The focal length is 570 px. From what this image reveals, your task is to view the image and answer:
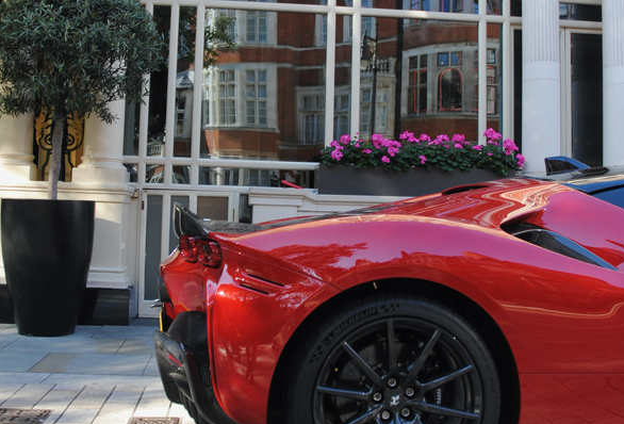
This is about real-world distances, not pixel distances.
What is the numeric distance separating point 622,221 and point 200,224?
1673mm

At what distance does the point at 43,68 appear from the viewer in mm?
4845

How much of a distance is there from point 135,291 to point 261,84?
9.60 feet

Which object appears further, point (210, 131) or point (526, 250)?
point (210, 131)

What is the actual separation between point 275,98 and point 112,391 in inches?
178

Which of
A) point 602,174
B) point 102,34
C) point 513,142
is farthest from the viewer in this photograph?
point 513,142

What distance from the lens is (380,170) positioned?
6.69 m

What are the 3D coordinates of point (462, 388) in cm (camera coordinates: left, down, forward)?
(-54, 63, 206)

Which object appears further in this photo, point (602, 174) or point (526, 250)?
point (602, 174)

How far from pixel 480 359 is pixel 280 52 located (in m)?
5.81

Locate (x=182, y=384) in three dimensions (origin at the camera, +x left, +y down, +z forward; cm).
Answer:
(47, 62, 206)

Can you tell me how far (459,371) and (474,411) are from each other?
0.53 ft

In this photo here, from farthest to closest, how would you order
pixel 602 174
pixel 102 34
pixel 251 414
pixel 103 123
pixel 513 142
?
1. pixel 513 142
2. pixel 103 123
3. pixel 102 34
4. pixel 602 174
5. pixel 251 414

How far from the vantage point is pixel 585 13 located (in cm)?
773

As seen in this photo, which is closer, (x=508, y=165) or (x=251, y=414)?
(x=251, y=414)

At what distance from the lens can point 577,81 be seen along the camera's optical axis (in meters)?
7.74

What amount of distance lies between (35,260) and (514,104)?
604 centimetres

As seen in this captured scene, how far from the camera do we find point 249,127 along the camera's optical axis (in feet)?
23.2

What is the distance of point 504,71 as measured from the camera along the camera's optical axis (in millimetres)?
7558

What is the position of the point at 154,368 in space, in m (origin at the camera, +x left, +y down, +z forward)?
(1.14, 1.13, 4.12)

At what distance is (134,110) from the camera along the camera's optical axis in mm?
6875

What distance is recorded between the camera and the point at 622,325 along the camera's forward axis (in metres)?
2.03

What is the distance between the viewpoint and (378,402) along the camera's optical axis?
2.02 m
